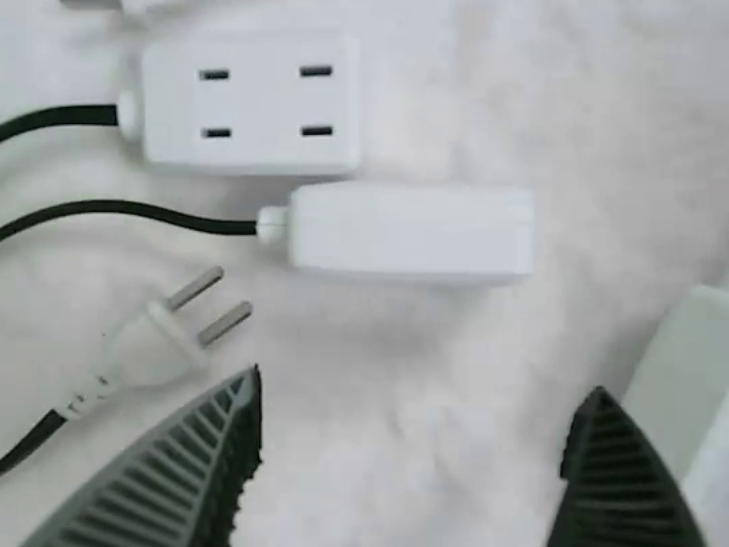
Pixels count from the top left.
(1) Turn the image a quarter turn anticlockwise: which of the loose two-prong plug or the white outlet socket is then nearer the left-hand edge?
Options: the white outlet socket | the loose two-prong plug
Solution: the white outlet socket
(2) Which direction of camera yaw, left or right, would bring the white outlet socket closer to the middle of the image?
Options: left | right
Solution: left
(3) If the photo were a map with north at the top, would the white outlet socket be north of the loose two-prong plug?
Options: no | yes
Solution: yes
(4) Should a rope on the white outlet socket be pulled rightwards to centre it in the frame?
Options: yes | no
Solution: yes
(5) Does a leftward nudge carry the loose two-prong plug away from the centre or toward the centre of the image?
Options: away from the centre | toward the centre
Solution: away from the centre
